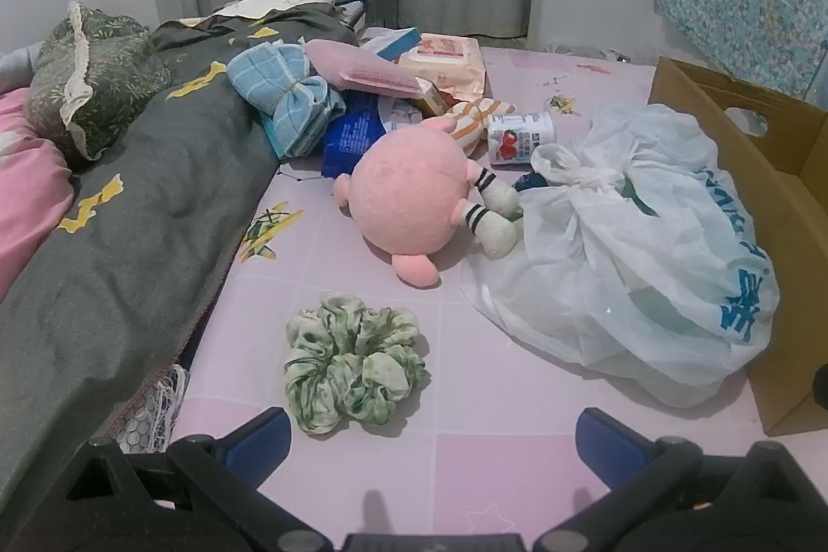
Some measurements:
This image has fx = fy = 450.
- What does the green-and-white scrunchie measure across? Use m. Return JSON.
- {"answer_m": 0.076}
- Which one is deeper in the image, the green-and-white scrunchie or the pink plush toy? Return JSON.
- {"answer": "pink plush toy"}
